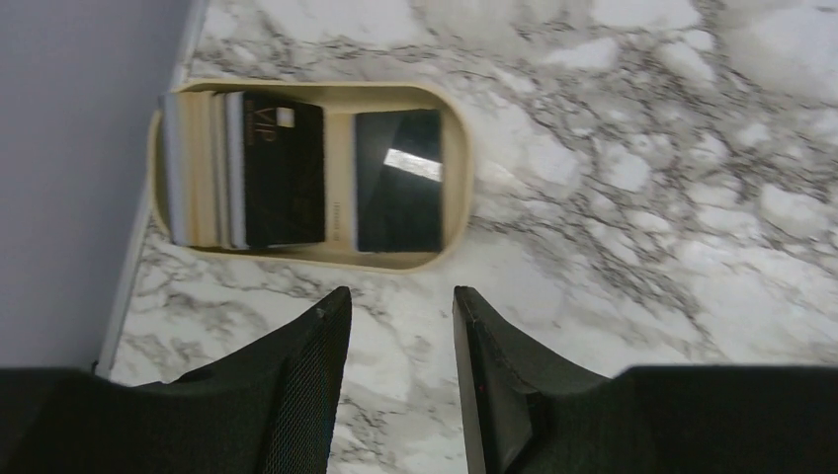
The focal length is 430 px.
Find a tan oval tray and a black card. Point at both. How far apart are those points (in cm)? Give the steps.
Tan oval tray: pixel (457, 188), depth ≈ 25.7 cm
Black card: pixel (397, 181), depth ≈ 26.1 cm
Gap across the image ≈ 3.6 cm
Depth gap = 26.1 - 25.7 = 0.4 cm
Total distance = sqrt(gap across the image^2 + depth gap^2) = sqrt(3.6^2 + 0.4^2) = 3.6 cm
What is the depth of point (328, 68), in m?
0.273
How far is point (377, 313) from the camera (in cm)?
28.1
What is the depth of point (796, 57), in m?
0.231
